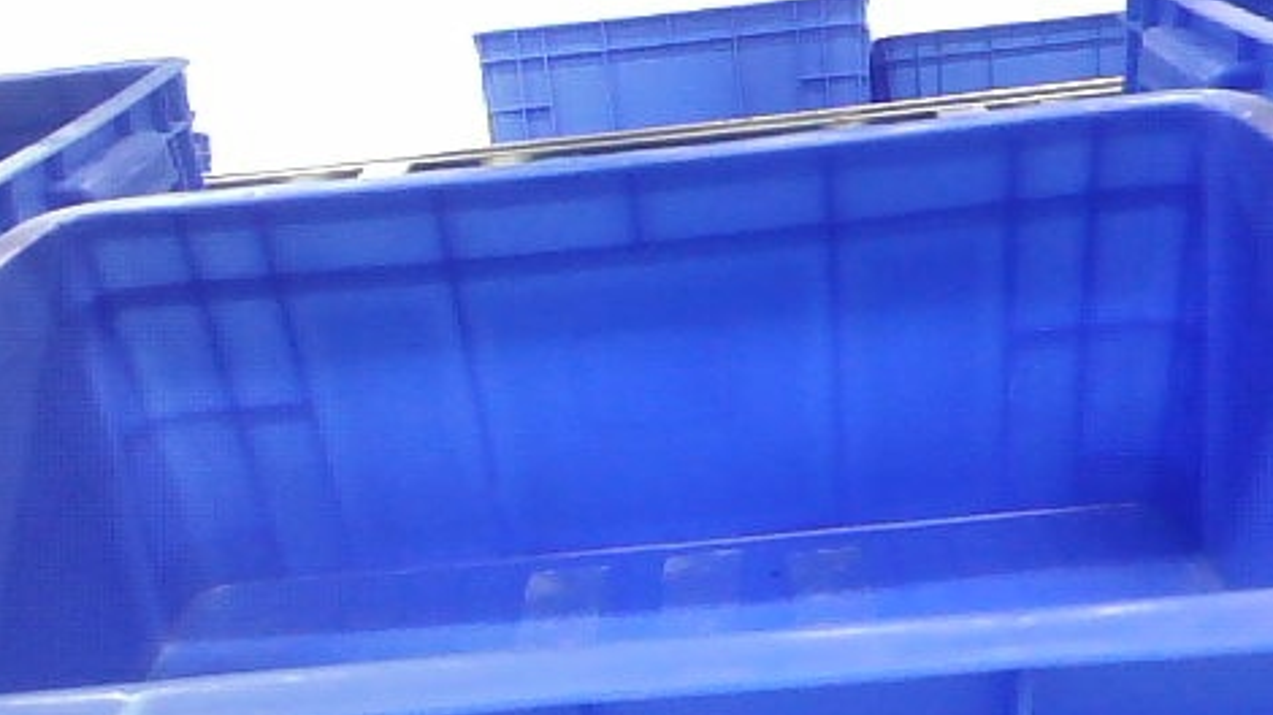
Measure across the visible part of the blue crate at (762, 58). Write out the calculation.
Actual size ~ 39.0 cm
Edge pixels: (485, 88), (867, 48)
Size in the image = sqrt((867 - 485)**2 + (88 - 48)**2) = 384 px
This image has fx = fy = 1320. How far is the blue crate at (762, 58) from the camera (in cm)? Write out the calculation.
Distance = focal length * actual size / size in the image = 1320 * 39.0 / 384 = 134.1 cm
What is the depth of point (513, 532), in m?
0.527
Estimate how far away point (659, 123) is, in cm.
137.1
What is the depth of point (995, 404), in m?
0.503
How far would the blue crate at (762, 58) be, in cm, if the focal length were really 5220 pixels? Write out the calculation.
Distance = focal length * actual size / size in the image = 5220 * 39.0 / 384 = 530.2 cm
